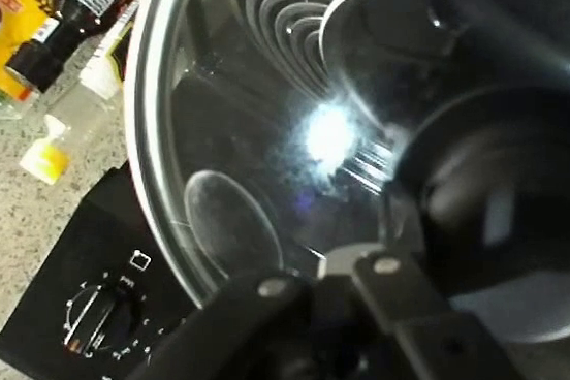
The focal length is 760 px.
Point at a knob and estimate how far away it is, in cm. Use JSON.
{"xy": [99, 311], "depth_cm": 60.7}
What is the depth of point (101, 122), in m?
0.710
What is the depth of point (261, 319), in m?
0.109
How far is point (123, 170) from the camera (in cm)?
65.9
